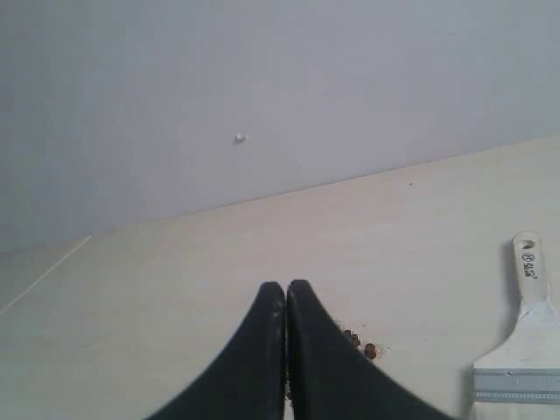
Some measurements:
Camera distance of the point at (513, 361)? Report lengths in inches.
Roughly 12.0 inches from the viewpoint.
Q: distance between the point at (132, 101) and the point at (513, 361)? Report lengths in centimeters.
approx 72.8 centimeters
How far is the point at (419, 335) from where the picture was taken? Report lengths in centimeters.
Estimated at 37.9 centimeters.
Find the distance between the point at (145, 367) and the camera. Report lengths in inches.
The camera is 19.6 inches from the point at (145, 367).
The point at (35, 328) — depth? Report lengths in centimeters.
Maybe 70.6 centimeters.
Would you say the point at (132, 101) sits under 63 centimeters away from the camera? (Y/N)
N
